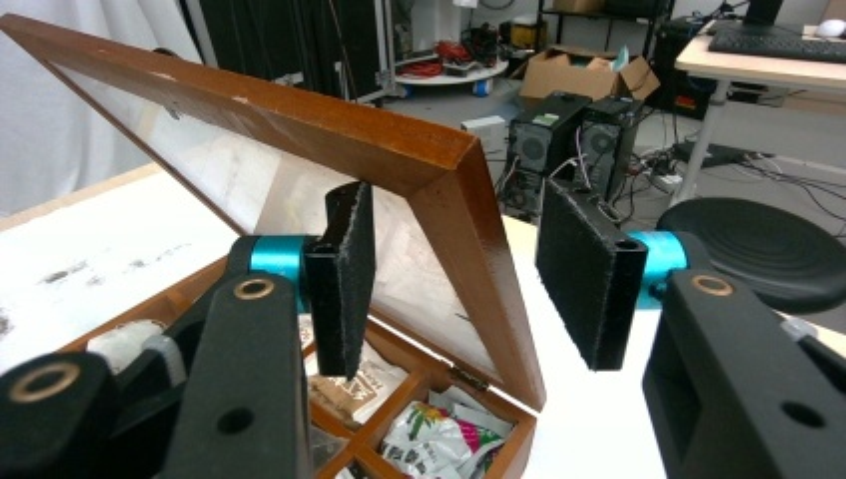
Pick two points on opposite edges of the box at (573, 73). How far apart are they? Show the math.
Actual span ≈ 67.8 cm
Edges: (524, 76), (652, 69)
Span in the image = √((652 − 524)² + (76 − 69)²) = 128 px
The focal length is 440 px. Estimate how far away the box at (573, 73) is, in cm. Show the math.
Distance = focal length × actual span ÷ span in the image = 440 × 67.8 ÷ 128 = 233.1 cm
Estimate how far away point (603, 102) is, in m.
1.63
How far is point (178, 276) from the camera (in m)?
0.40
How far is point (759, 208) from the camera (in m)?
0.87
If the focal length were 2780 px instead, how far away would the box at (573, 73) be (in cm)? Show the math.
Distance = focal length × actual span ÷ span in the image = 2780 × 67.8 ÷ 128 = 1472.5 cm
